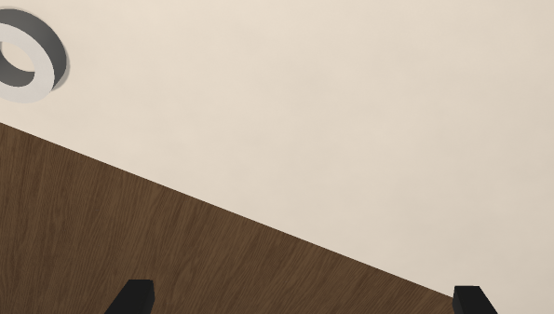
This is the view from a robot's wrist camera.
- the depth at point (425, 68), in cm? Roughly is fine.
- 38 centimetres.
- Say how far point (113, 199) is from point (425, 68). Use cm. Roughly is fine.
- 118 centimetres.
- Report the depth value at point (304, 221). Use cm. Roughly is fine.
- 48 centimetres.
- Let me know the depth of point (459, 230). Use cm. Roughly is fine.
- 46 centimetres.
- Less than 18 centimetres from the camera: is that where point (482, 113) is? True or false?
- False.
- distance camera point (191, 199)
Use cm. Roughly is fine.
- 142 centimetres.
